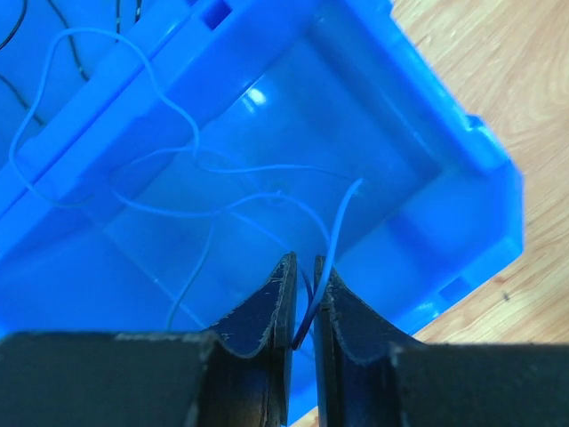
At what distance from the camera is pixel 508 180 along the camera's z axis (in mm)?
181

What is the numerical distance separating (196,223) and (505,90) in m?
0.223

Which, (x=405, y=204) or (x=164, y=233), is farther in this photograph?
(x=164, y=233)

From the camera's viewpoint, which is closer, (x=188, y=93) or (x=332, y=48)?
(x=188, y=93)

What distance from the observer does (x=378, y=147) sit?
9.83 inches

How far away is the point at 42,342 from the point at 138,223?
253 millimetres

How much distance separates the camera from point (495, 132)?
0.796 ft

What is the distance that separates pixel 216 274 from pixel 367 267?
0.114 metres

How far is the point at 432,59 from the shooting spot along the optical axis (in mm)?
236

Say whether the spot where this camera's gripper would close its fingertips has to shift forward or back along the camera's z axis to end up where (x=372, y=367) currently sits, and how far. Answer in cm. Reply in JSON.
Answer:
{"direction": "back", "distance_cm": 10.9}

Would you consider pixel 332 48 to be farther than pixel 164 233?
No

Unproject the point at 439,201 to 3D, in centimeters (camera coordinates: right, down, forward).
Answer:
(9.1, -0.7, 21.9)

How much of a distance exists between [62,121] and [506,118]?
0.247 meters

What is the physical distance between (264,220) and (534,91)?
0.195 m

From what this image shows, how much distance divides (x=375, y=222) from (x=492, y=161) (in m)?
0.088

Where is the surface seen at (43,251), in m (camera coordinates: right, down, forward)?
(-0.126, 0.020, 0.208)

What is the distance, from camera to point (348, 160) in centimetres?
25.3

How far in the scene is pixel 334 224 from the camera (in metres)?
0.262

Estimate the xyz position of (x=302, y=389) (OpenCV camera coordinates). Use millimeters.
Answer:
(8, 80, 173)

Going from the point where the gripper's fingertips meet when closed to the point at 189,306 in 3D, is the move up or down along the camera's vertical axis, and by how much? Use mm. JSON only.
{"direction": "down", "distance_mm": 50}

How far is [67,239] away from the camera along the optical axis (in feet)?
0.756

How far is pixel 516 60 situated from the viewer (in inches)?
9.13

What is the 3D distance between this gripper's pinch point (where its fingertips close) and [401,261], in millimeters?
71

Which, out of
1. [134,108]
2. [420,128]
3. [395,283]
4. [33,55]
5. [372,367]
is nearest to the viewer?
[372,367]

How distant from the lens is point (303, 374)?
0.587ft

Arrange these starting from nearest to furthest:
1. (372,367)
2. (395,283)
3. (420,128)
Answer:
1. (372,367)
2. (395,283)
3. (420,128)

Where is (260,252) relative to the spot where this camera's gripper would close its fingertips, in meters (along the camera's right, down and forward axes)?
(-0.025, 0.008, 0.124)
